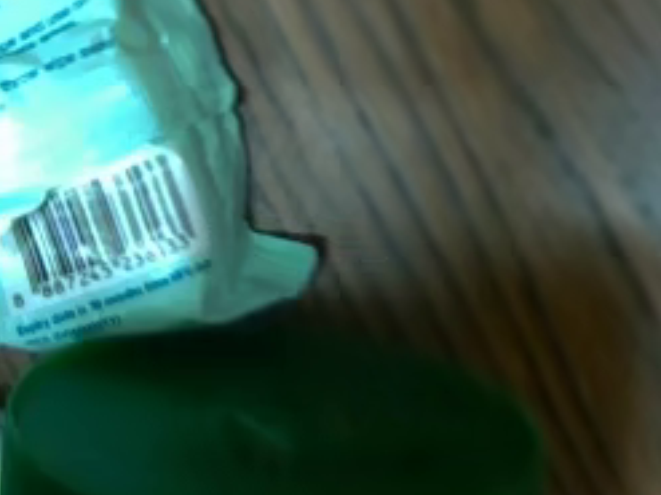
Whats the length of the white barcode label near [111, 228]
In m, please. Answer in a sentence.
Judging from the image, the white barcode label near [111, 228] is about 0.028 m long.
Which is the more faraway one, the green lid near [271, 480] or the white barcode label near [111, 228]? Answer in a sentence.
Between the white barcode label near [111, 228] and the green lid near [271, 480], the one that lies farther from the camera is the white barcode label.
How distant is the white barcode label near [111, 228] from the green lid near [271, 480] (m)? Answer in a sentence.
The distance of the green lid near [271, 480] from the white barcode label near [111, 228] is about 0.042 m.
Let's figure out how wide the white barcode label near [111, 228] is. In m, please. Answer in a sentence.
From the image, the width of the white barcode label near [111, 228] is estimated at 0.015 m.
